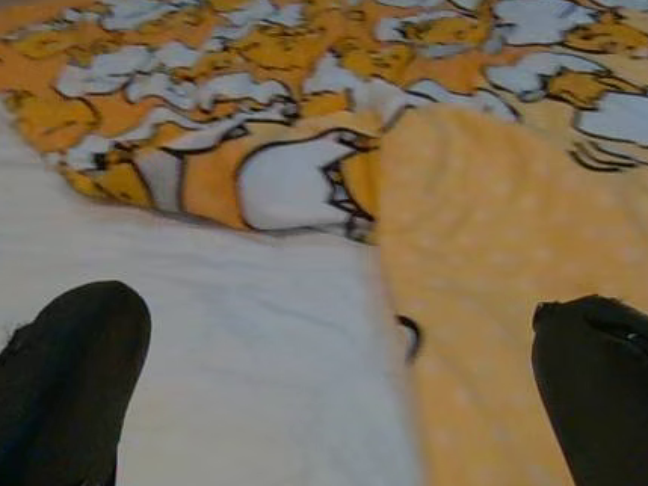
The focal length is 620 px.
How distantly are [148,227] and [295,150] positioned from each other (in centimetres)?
14.2

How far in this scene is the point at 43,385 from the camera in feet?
0.22

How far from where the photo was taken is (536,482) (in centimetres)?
29.9

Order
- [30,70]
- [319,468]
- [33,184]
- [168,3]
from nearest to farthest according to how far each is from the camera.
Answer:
[319,468], [33,184], [30,70], [168,3]

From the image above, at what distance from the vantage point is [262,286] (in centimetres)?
44.8

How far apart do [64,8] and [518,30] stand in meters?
0.79

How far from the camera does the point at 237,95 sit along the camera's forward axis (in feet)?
2.31

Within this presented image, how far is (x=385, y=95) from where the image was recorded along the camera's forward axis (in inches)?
22.34

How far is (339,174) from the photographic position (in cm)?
51.3

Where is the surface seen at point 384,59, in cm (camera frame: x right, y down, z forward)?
(7.3, -22.4, 76.5)

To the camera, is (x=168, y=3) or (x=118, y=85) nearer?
(x=118, y=85)

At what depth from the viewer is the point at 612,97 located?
633mm

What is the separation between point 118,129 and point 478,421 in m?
0.50

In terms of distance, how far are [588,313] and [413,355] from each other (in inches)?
10.85

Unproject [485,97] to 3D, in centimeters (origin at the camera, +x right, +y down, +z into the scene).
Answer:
(16.5, -14.9, 64.6)

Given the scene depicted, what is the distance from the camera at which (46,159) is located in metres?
0.62

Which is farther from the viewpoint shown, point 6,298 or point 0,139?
point 0,139

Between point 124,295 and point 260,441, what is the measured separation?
0.27m

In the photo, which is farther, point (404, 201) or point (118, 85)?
point (118, 85)

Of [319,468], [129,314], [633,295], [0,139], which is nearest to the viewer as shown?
[129,314]

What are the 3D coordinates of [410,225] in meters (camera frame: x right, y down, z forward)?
(0.062, -0.012, 0.451)

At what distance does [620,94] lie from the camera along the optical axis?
64.0cm

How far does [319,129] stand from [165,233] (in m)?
0.17
